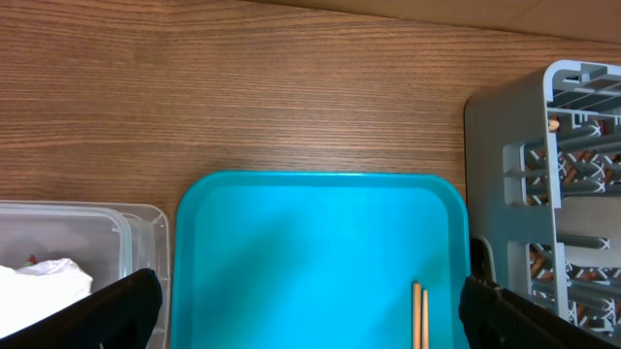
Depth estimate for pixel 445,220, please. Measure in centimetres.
35.2 cm
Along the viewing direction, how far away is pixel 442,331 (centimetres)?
33.7 cm
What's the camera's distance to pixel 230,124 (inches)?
12.9 in
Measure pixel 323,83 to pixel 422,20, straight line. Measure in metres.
0.153 m
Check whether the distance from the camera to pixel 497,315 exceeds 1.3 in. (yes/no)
yes
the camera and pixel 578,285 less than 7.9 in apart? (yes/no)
no
